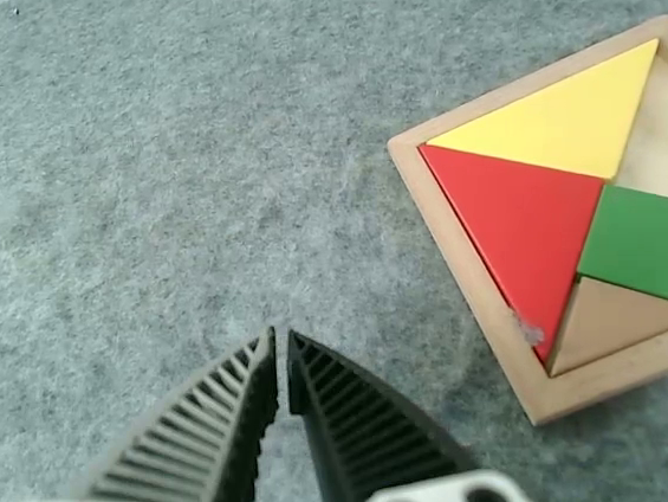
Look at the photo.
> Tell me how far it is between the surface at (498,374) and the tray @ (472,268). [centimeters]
Looks like 3.6 centimeters.
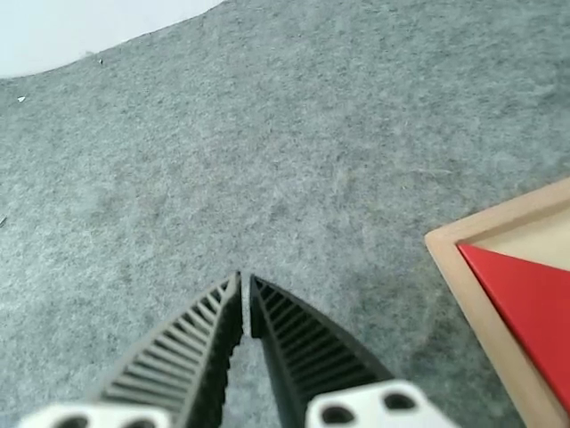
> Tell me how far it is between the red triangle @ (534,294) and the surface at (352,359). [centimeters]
Looks like 10.6 centimeters.
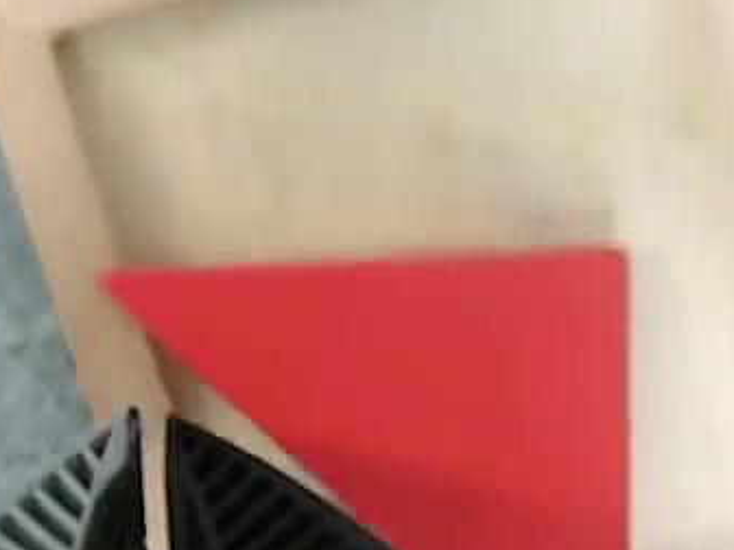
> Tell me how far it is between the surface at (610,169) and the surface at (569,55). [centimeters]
Looks like 1.6 centimeters.
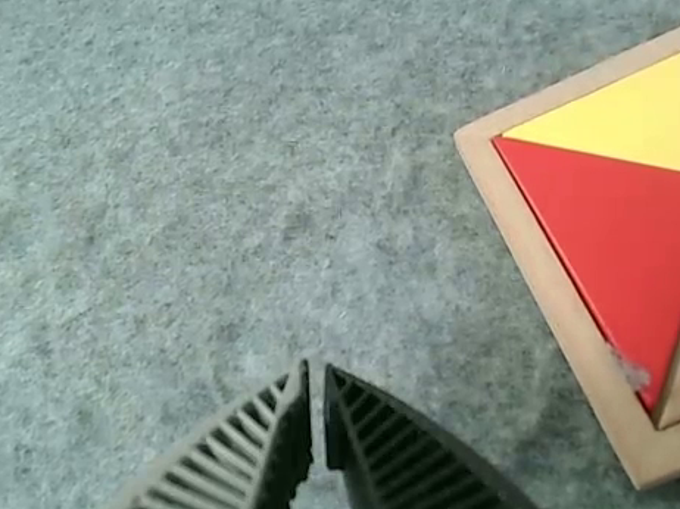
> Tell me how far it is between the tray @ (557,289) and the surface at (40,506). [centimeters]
Looks like 17.0 centimeters.
